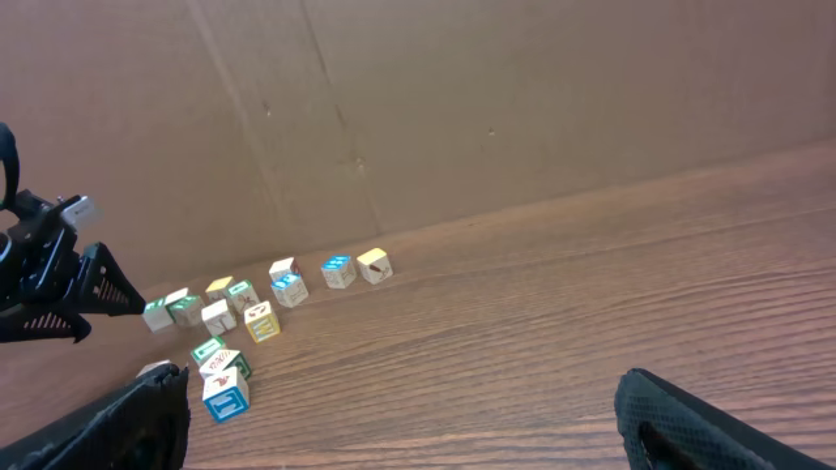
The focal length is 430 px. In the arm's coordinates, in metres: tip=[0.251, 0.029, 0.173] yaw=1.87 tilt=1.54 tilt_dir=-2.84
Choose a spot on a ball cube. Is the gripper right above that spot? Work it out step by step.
Ball cube: pixel (337, 268)
Where the gripper would land: below the image
Gap right in the image ≈ -0.146 m
Gap up in the image ≈ 0.384 m
Image right, in the arm's axes = (cos(yaw), sin(yaw)) = (cos(1.87), sin(1.87)) = (-0.295, 0.956)
Image up, in the arm's axes = (-sin(yaw), cos(yaw)) = (-0.956, -0.295)
Move = gap right × image right + gap up × image up = -0.146 × (-0.295, 0.956) + 0.384 × (-0.956, -0.295) = (-0.324, -0.253) m
Goal = tip + move = (0.251, 0.029) + (-0.324, -0.253) = (-0.073, -0.224) m
Distance to move = √((-0.324)² + (-0.253)²) = 0.411 m
Lined up (within 0.02 m)? 0.411 ≥ 0.02, so no
